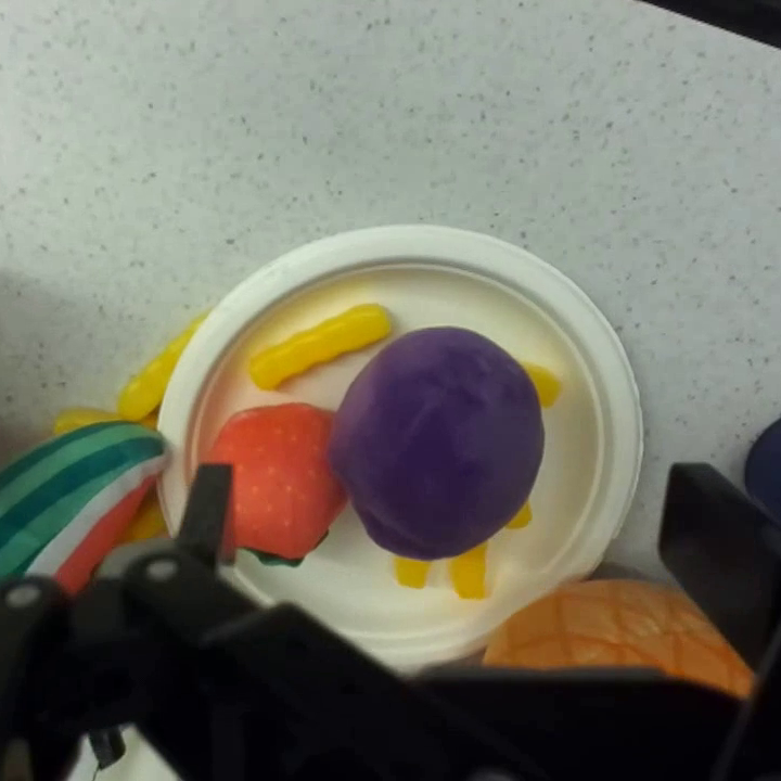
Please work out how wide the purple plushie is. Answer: Maybe 62 mm.
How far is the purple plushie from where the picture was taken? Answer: The purple plushie sits about 215 mm away.
